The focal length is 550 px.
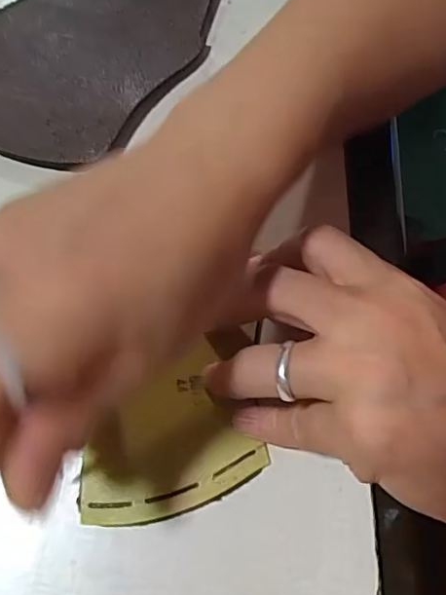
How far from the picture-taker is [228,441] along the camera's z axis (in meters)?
0.237

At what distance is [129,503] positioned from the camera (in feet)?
0.744

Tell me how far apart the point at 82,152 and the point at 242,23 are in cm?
12.7

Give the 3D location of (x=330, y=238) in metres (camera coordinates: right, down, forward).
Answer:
(0.044, -0.024, 0.223)

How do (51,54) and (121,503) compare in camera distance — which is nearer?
(121,503)

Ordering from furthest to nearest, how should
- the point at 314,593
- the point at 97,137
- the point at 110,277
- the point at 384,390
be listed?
the point at 97,137, the point at 314,593, the point at 384,390, the point at 110,277

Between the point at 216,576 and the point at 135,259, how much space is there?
137mm

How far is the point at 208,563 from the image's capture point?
0.222 metres

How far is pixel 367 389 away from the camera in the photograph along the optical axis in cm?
17.9

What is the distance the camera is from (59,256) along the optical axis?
15.1 cm

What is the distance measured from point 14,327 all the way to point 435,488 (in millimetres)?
140

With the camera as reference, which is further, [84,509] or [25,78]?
[25,78]

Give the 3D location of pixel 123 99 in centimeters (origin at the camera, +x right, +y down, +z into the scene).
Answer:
(-5.2, -10.4, 29.1)

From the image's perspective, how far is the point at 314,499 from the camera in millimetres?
228

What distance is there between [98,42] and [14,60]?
0.047m

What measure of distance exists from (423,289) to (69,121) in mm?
195

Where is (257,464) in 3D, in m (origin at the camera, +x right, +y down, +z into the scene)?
(0.015, 0.069, 0.233)

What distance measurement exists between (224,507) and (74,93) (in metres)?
0.218

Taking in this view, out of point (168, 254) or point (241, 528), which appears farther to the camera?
point (241, 528)

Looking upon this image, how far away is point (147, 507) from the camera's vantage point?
0.226 metres

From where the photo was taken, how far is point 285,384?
0.634ft

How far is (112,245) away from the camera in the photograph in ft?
0.509

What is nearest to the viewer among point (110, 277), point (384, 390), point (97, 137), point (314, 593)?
point (110, 277)
